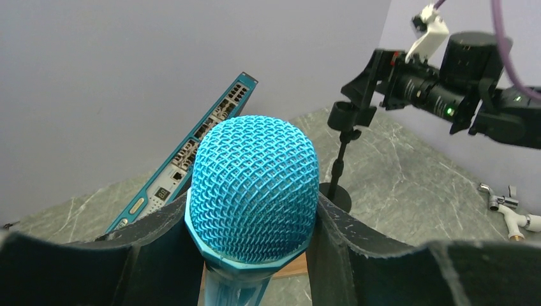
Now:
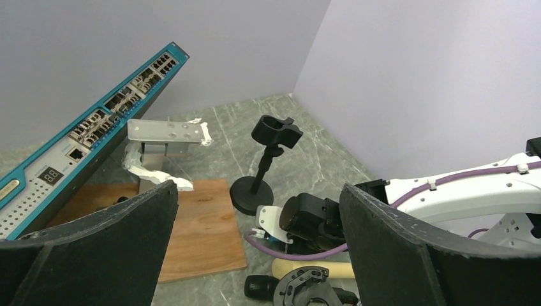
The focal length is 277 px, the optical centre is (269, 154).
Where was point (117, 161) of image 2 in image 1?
hidden
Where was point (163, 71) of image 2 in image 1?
[236, 99]
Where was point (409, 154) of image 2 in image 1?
hidden
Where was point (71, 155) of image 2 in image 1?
[174, 177]
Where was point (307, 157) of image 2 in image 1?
[386, 158]
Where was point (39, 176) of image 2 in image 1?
[155, 195]
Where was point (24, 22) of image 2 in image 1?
[139, 80]
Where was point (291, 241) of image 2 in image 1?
hidden
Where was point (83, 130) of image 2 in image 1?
[180, 157]
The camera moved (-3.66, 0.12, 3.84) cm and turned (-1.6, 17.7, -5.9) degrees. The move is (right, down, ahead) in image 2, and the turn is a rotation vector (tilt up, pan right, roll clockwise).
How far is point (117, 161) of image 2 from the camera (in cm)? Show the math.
Same point in image 1: hidden, so can't triangulate
Estimated depth ≈ 63.4 cm
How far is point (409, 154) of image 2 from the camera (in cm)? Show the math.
Same point in image 1: hidden, so can't triangulate
Estimated depth ≈ 81.9 cm
